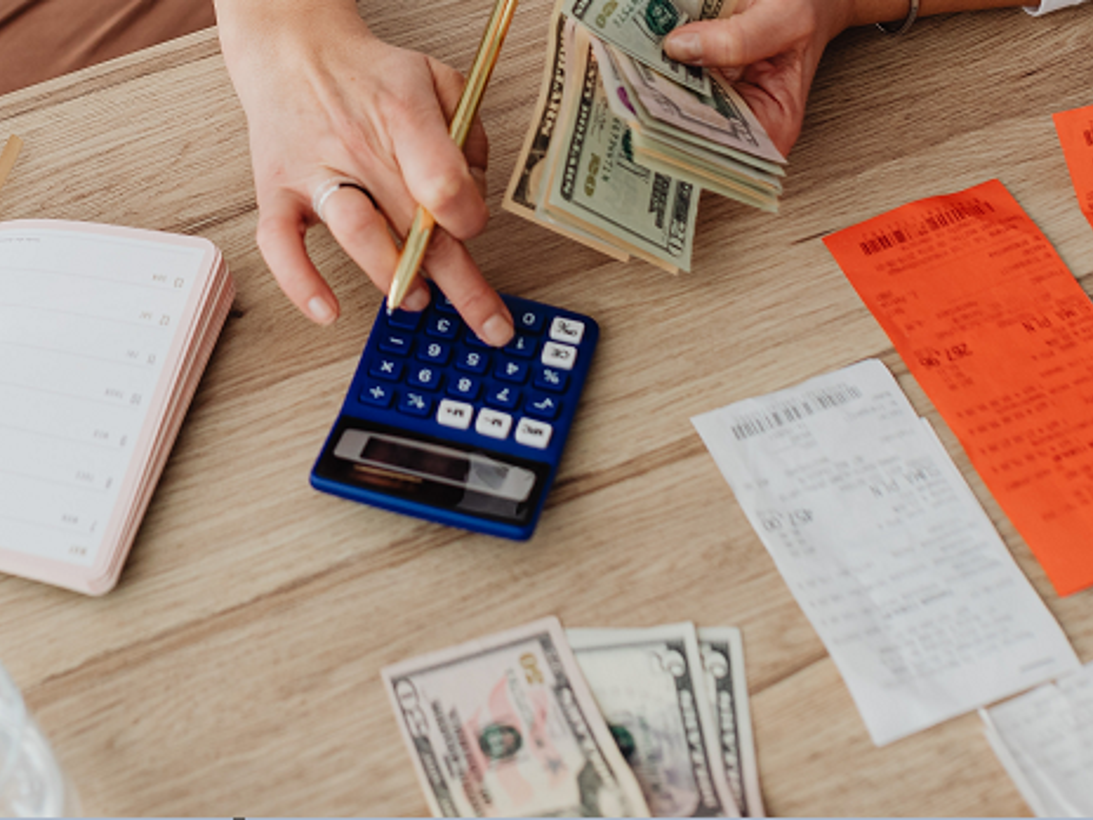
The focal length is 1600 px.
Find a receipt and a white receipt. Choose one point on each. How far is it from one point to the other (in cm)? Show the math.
Receipt: pixel (1039, 387), depth ≈ 59.9 cm
White receipt: pixel (884, 550), depth ≈ 56.5 cm
Gap across the image ≈ 9.1 cm
Depth gap = 59.9 − 56.5 = 3.4 cm
Total distance = √(gap across the image² + depth gap²) = √(9.1² + 3.4²) = 9.7 cm
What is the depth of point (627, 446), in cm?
59.3
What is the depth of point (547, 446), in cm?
58.1
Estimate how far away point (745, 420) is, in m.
0.59
